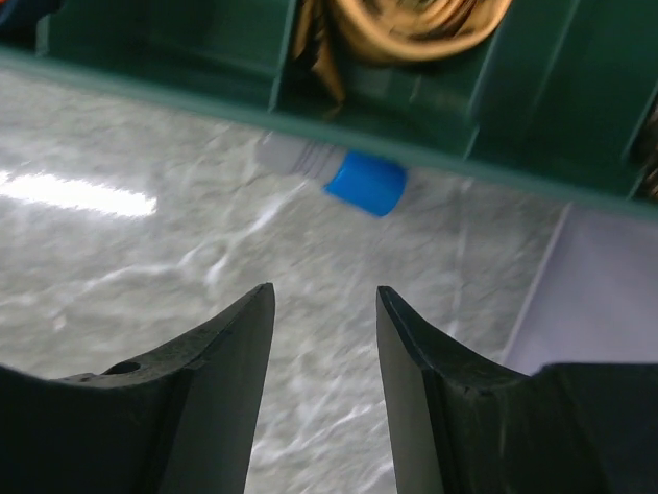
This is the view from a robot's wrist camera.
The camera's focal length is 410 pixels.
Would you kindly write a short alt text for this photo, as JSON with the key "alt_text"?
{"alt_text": "Two black gripper fingers above a grey marbled surface, near a blue-capped object beside a green compartmented tray"}
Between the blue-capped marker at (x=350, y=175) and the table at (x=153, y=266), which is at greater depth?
That's the table.
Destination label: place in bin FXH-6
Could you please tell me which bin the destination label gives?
FXH-6
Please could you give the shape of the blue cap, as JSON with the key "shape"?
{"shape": "cylindrical"}
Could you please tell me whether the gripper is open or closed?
It is open.
